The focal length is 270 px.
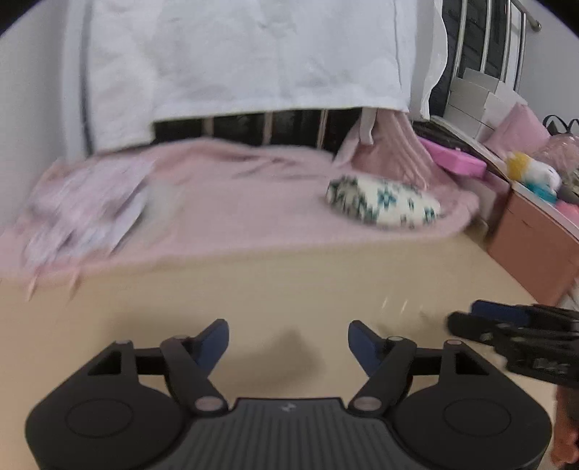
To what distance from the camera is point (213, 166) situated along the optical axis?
0.467m

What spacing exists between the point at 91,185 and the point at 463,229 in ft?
2.037

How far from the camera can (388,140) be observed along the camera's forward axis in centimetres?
51.1

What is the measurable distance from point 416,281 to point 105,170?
0.421 metres

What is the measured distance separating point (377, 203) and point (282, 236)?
14.5cm

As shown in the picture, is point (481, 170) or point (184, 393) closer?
point (184, 393)

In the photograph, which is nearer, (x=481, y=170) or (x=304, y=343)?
(x=304, y=343)

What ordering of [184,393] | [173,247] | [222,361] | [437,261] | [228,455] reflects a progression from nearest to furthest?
[228,455]
[184,393]
[222,361]
[173,247]
[437,261]

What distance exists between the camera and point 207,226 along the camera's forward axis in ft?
1.080

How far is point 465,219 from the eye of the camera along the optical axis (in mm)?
440

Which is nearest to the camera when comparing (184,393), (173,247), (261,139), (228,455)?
(228,455)

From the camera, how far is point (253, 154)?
0.509m

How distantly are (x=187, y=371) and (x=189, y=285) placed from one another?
20.6 cm

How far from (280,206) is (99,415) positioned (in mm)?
376

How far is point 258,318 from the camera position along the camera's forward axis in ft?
0.812

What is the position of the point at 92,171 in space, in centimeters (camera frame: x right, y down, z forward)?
(-24.5, -11.2, 25.3)

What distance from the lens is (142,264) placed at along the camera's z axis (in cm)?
27.0

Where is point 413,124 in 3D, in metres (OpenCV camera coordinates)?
(0.314, -0.358, 0.583)

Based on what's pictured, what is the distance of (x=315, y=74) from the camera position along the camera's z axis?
41.9 centimetres

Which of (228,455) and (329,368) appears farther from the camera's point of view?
(329,368)

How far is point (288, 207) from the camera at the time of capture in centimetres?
40.3

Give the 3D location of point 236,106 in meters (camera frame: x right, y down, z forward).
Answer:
(-0.105, -0.294, 0.441)

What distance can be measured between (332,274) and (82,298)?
0.283 meters
